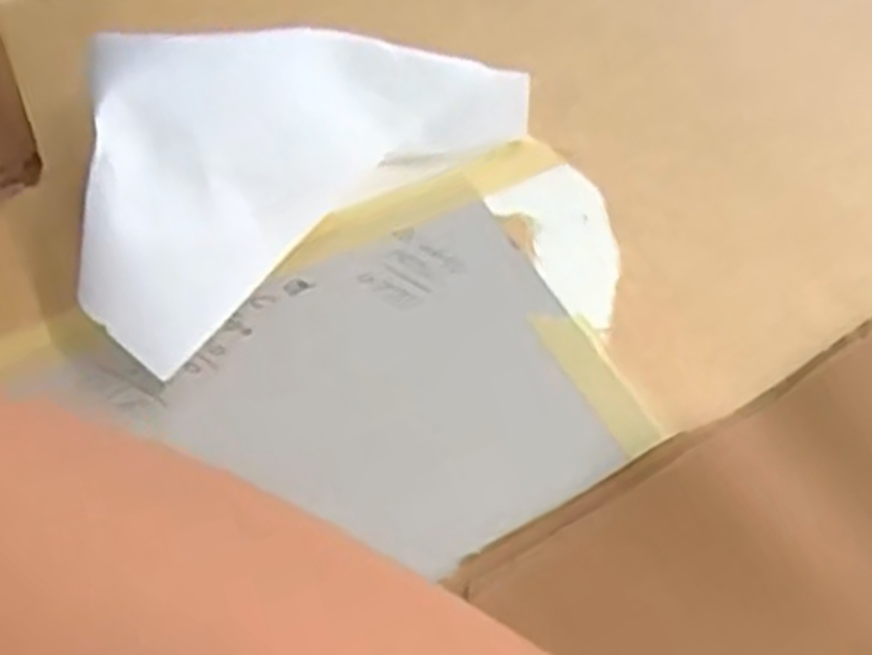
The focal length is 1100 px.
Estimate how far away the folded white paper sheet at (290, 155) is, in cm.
36.6
